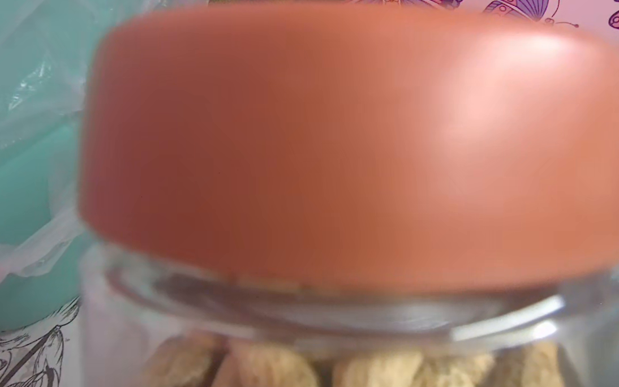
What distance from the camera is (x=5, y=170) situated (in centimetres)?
20.9

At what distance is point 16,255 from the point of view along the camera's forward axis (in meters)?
0.23

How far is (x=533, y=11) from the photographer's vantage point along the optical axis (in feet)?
1.96

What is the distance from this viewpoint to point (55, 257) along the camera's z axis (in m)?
0.26

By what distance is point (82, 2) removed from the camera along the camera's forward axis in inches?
7.05

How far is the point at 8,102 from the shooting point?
0.17 meters

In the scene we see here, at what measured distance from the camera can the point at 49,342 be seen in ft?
1.03

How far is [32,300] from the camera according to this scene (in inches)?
11.79

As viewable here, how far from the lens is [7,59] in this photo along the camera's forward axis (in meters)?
0.16
